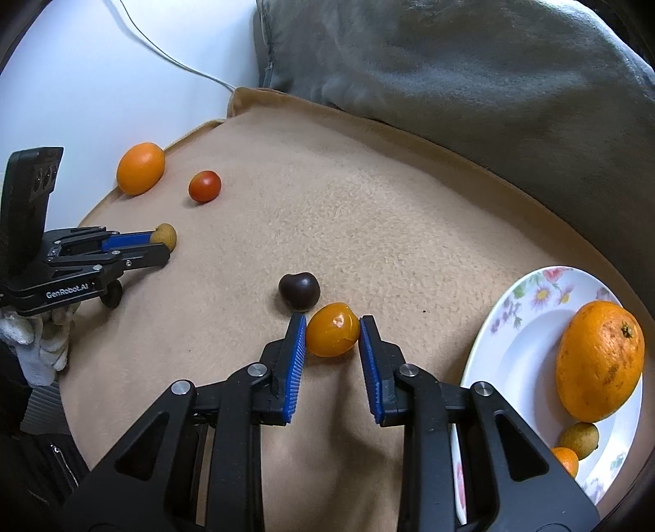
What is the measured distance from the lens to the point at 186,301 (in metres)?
0.160

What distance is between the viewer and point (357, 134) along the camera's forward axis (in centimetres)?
24.5

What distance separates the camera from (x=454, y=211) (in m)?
0.178

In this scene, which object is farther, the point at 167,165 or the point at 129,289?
the point at 167,165

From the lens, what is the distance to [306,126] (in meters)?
0.271

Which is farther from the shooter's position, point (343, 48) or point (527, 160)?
point (343, 48)

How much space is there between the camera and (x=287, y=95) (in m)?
0.285

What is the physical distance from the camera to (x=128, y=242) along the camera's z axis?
16.9 cm

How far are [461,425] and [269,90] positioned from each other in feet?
1.282

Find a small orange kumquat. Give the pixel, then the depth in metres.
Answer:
(333,329), 0.113 metres

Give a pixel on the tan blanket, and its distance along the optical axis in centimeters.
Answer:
(368,228), 18.0 centimeters

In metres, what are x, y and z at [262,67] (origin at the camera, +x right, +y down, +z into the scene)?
(-0.105, -0.300, 0.303)

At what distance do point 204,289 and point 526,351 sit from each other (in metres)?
0.216

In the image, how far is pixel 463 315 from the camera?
135 mm

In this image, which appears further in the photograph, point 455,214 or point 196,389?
point 455,214

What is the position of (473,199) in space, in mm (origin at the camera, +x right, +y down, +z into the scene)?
(120, -49, 181)

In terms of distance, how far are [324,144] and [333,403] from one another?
0.234 m

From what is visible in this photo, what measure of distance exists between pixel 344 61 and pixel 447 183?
17.1cm

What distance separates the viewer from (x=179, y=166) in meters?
0.272
